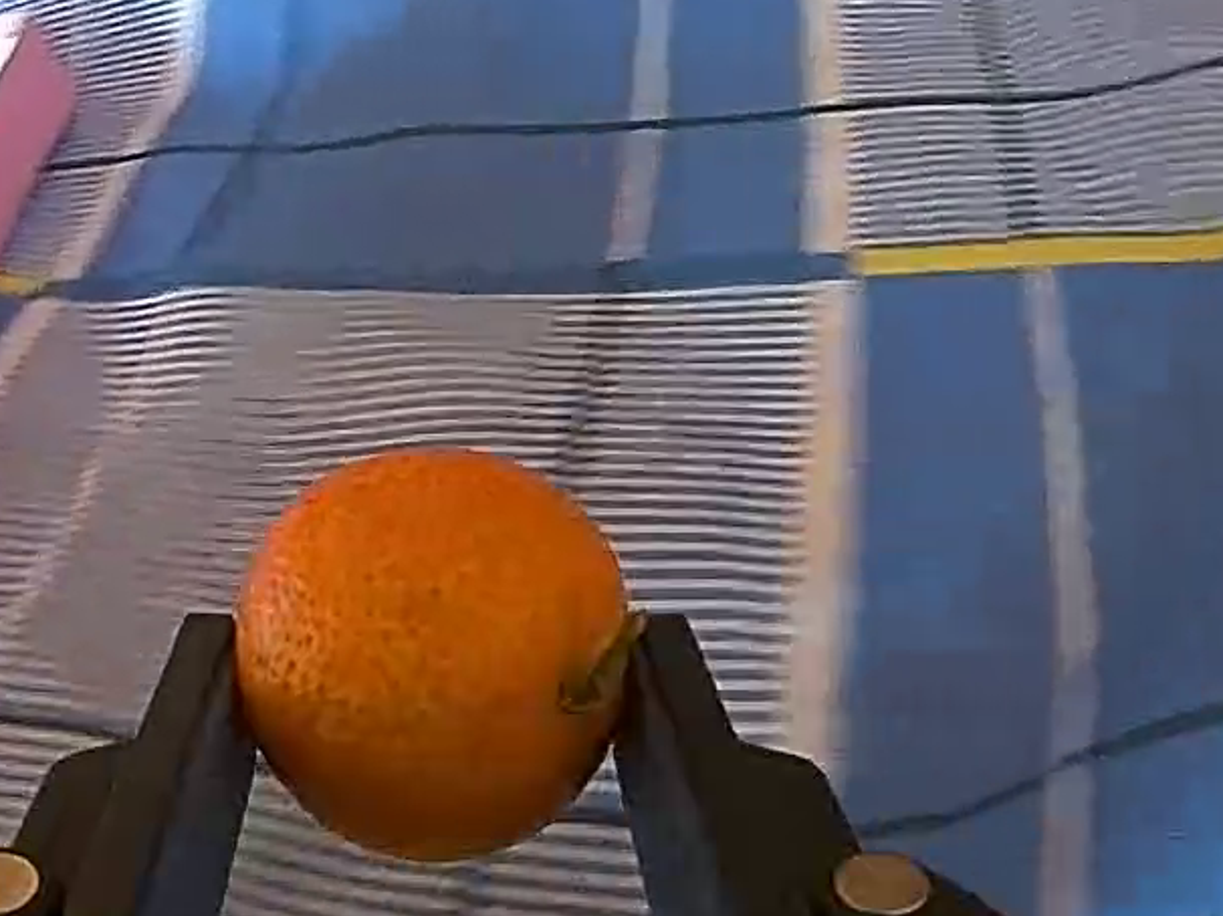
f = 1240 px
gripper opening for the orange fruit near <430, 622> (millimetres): 35
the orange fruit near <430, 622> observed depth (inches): 4
